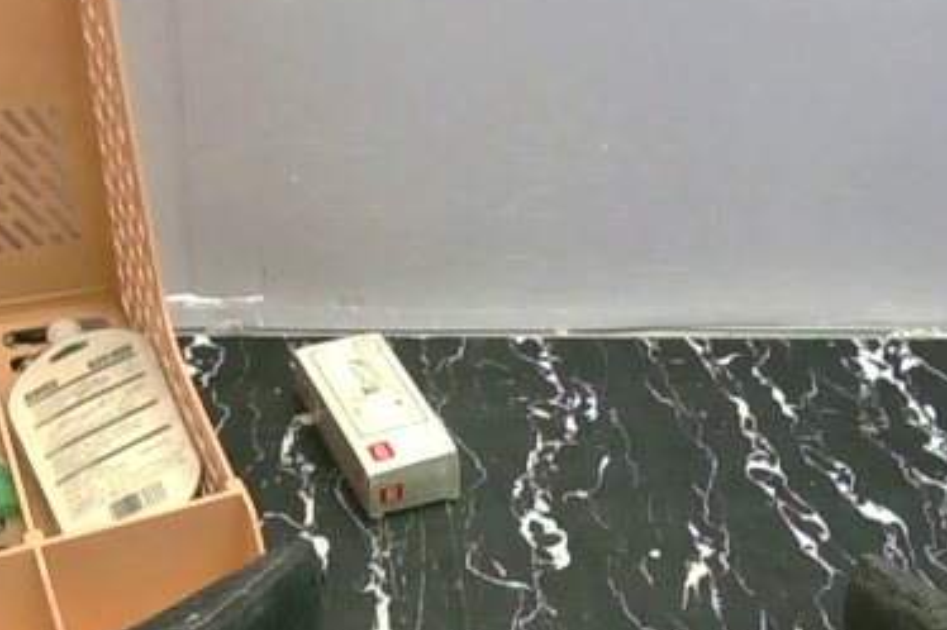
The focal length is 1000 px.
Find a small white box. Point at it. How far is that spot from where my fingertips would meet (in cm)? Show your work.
Where the fingertips would meet: at (577, 580), depth: about 14.9 cm
Small white box: at (391, 446), depth: about 53.9 cm
Forward = object depth - fingertip depth = 53.9 - 14.9 = 39.0 cm
Right of the fingertips: about -10.5 cm
Down from the fingertips: about -2.3 cm
Total distance = sqrt(forward^2 + right^2 + down^2) = sqrt(39.0^2 + (-10.5)^2 + (-2.3)^2) = 40.5 cm
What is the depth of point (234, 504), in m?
0.428
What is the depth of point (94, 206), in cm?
56.7
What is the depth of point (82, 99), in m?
0.524
